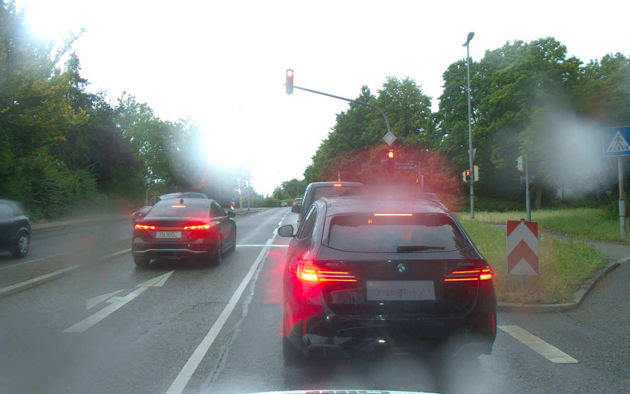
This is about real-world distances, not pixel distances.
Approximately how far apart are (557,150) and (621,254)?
935cm

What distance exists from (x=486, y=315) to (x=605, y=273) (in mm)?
6601

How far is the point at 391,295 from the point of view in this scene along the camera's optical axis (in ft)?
13.5

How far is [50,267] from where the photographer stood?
10.4 m

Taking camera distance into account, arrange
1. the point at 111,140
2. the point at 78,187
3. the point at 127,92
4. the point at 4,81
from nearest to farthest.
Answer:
the point at 4,81 → the point at 78,187 → the point at 111,140 → the point at 127,92

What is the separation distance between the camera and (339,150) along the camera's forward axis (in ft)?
251

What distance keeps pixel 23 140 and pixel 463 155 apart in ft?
115

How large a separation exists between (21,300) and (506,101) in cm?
4100

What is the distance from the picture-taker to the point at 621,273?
9883mm

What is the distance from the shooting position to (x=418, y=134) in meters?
57.2

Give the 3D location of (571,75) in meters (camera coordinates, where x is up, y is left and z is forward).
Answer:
(8.97, -19.97, 42.06)

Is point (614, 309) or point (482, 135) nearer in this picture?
point (614, 309)

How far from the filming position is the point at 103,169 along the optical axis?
130ft

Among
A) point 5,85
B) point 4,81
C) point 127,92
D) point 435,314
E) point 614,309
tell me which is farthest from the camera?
point 127,92

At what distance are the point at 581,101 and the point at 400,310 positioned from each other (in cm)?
1701

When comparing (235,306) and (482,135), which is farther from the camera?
(482,135)

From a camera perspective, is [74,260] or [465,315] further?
[74,260]

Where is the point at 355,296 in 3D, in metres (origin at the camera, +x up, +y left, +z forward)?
(-0.77, -0.28, 4.16)

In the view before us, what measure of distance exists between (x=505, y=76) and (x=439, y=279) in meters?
46.5

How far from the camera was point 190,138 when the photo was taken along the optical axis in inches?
3129

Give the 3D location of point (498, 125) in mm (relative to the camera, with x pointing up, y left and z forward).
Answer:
(5276, -14564, 43228)

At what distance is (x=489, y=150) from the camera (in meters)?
51.9

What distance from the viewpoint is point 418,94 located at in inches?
2366
